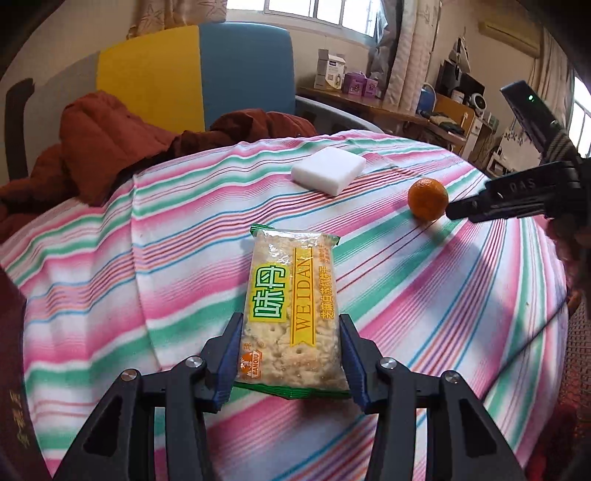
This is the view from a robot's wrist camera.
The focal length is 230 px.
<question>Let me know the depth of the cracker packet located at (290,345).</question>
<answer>10.1 centimeters</answer>
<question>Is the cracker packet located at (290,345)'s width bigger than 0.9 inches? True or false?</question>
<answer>True</answer>
